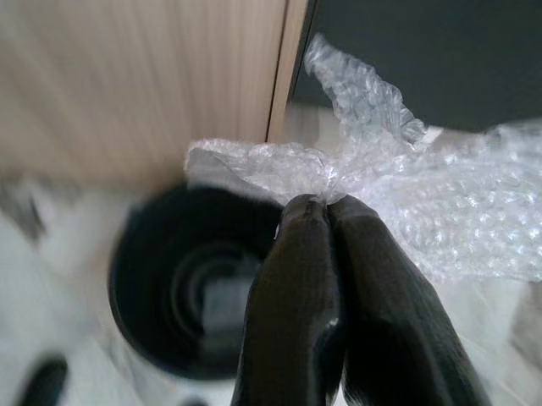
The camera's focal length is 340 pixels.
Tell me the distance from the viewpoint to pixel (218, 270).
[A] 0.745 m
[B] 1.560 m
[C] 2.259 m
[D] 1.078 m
[A] 0.745 m
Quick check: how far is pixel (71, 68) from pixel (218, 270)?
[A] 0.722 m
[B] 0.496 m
[B] 0.496 m
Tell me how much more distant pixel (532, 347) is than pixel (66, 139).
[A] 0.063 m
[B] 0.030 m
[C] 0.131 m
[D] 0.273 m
[D] 0.273 m
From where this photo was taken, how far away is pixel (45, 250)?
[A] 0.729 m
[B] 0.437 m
[A] 0.729 m
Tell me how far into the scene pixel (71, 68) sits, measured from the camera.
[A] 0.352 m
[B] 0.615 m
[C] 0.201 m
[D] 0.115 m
[A] 0.352 m
